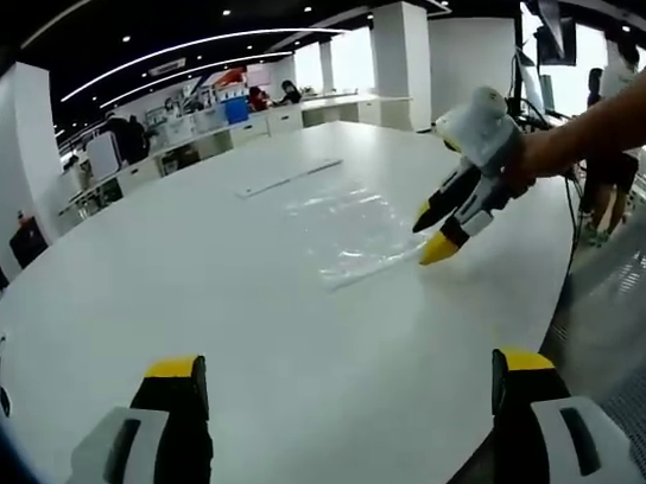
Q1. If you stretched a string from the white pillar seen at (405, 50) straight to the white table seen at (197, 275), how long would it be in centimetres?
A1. Roughly 477.6 centimetres.

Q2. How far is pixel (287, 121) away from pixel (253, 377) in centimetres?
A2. roughly 263.9 centimetres

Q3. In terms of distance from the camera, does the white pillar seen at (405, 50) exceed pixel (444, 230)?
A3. yes

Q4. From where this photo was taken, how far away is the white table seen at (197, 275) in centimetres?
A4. Its depth is about 32.9 centimetres.

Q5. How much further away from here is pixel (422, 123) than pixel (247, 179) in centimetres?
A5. 339.6 centimetres farther.

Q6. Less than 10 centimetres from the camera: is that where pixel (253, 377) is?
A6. no

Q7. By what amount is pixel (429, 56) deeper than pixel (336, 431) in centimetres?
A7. Roughly 330.0 centimetres farther from the camera.

